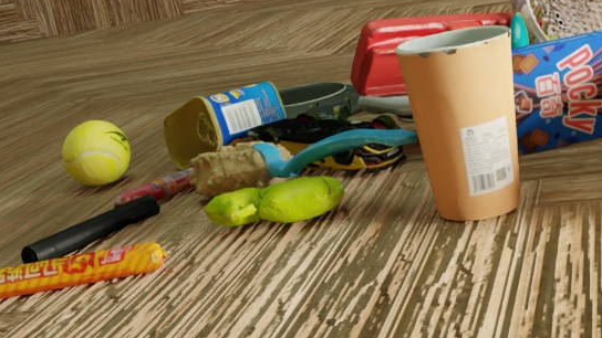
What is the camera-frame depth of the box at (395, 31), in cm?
94.9
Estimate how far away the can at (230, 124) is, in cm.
98.8
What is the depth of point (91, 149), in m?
0.962
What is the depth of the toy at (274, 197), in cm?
76.0
